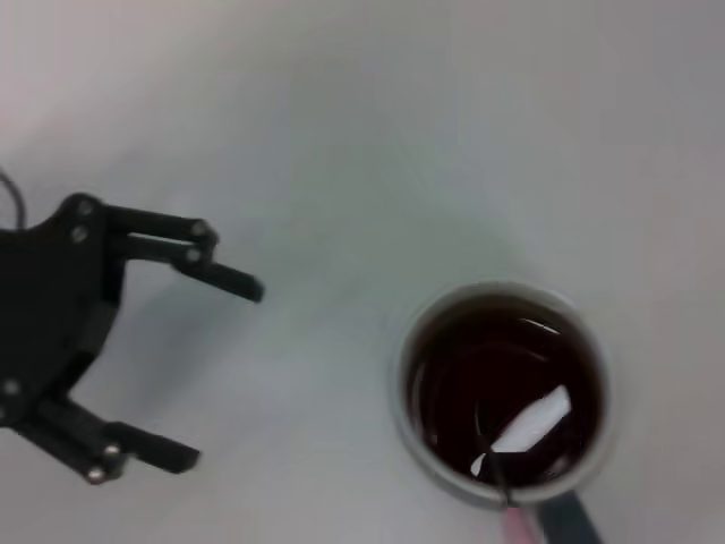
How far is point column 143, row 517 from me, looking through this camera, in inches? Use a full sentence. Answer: Point column 143, row 517 sits 13.2 inches from the camera.
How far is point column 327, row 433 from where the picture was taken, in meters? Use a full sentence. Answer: Relative to the camera, point column 327, row 433 sits at a depth of 0.333 meters.
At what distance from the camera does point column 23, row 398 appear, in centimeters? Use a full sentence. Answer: Point column 23, row 398 has a depth from the camera of 23.0 centimeters.
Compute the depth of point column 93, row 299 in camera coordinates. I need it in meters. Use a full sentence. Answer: Point column 93, row 299 lies at roughly 0.237 meters from the camera.
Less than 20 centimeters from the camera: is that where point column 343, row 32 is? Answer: no
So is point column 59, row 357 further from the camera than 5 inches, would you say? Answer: yes
